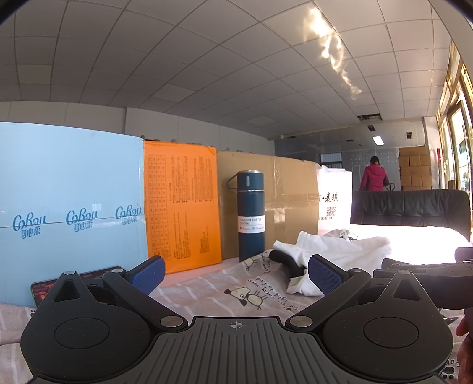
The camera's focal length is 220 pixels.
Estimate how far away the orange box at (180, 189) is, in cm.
48.7
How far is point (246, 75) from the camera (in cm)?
285.5
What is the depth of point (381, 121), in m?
4.202
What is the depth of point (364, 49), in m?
1.874
